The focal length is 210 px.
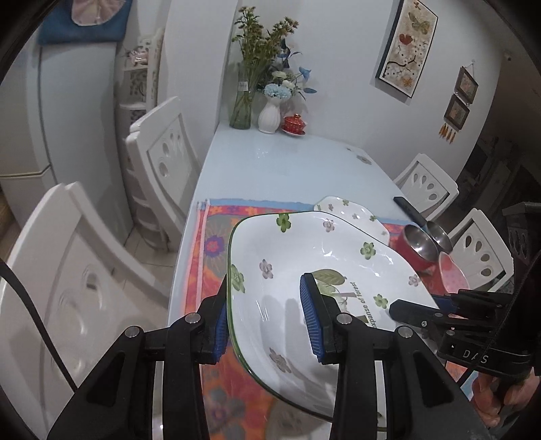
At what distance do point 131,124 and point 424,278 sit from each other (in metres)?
1.233

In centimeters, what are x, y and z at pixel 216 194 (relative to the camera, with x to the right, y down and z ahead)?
(-11.6, -7.1, 45.2)

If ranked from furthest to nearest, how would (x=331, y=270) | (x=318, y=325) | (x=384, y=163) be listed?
(x=384, y=163), (x=331, y=270), (x=318, y=325)

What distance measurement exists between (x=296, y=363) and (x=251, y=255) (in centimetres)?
7.7

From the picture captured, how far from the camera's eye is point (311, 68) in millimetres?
717

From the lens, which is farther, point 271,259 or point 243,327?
point 271,259

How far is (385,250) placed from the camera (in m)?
0.194

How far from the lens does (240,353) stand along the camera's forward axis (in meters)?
0.073

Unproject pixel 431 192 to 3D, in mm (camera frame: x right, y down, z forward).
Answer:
(810, -167, 792)

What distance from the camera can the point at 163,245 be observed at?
1119 millimetres

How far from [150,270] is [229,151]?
85.8cm

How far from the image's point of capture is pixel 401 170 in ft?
3.725

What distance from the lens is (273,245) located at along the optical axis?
159mm

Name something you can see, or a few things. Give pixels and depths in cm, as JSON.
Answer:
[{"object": "smaller matching plate", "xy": [348, 212], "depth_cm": 49.0}, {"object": "large white plate", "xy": [324, 257], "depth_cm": 18.5}]

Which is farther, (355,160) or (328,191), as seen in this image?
(355,160)

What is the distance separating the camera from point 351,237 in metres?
0.198

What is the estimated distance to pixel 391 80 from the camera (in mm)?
715

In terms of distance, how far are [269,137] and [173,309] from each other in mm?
727
